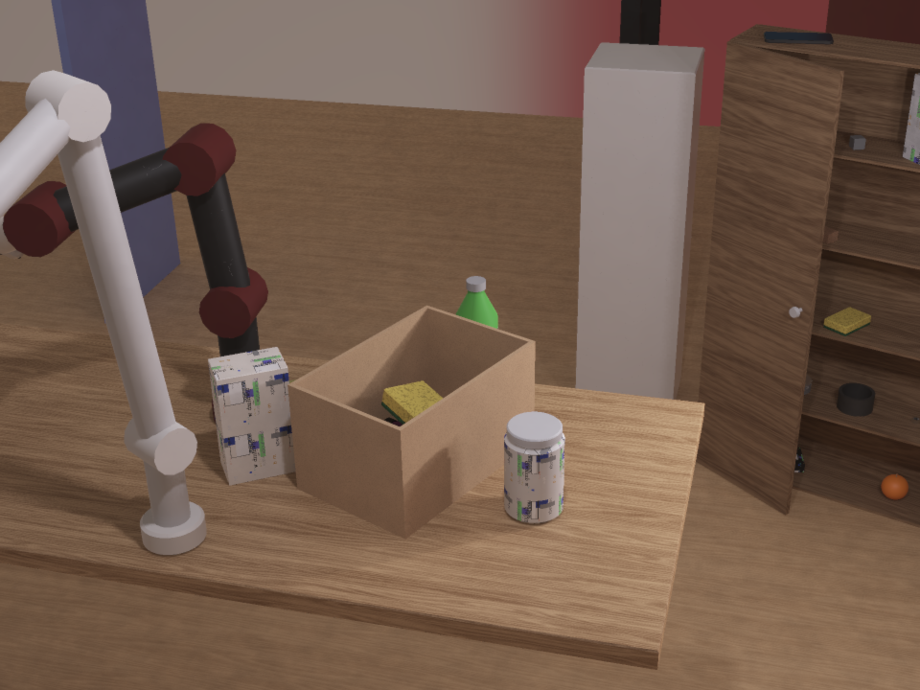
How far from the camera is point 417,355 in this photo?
1.94 metres

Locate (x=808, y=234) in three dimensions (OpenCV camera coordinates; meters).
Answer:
(0.815, -0.259, 2.984)

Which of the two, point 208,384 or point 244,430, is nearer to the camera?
point 244,430

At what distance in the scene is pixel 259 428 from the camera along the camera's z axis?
179.5 cm

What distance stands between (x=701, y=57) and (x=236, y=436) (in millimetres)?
2088

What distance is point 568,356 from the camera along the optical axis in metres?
4.12

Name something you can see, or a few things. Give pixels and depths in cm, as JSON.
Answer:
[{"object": "box", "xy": [252, 415], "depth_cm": 178.2}]

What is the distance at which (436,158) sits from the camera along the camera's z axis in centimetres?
580.1

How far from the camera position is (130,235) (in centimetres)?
442.5

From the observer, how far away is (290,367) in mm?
2126

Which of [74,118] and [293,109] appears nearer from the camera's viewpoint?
[74,118]

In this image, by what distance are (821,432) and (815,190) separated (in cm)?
85.8

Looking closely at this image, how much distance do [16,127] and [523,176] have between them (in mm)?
4330

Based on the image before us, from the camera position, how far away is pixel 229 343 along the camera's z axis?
6.222 ft

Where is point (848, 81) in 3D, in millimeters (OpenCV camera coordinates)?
(939, -636, 3082)

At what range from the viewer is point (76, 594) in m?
3.10

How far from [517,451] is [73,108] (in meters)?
0.70

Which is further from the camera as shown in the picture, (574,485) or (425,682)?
(425,682)
